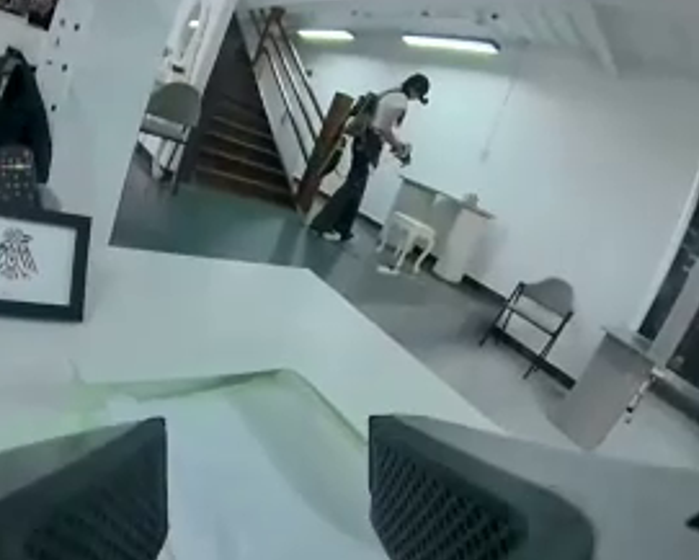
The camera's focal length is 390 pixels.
What's the range from the camera to the point at <599, 409>? Give it in meters. Return JSON.
Answer: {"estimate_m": 2.30}
Which is nearest the camera out of the point at <437, 89> and the point at <14, 344>? Return JSON.
Answer: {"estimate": "point at <14, 344>"}
How much farther away does the point at <375, 76> sit than the point at <473, 313>? Give it in meters. Return JSON.
Answer: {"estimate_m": 1.20}
